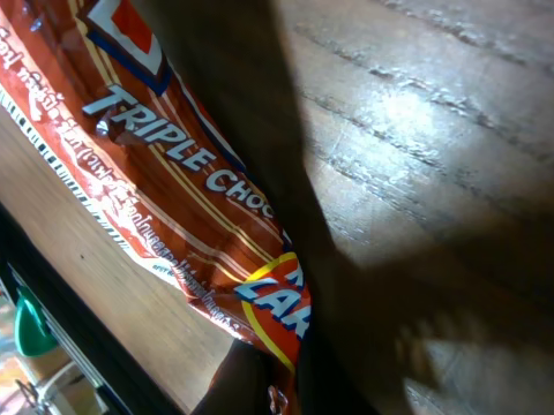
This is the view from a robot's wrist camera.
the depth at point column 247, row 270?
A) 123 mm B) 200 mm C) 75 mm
C
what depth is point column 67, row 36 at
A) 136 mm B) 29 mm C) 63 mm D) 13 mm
C
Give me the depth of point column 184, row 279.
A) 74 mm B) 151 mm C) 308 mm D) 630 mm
A
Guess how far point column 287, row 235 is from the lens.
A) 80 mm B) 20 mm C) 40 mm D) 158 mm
A
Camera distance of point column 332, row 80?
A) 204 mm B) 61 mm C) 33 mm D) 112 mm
B
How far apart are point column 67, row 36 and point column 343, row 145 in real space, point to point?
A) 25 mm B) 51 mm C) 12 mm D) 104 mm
B
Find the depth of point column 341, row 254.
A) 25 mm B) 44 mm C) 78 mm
C
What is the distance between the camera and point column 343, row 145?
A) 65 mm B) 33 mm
A
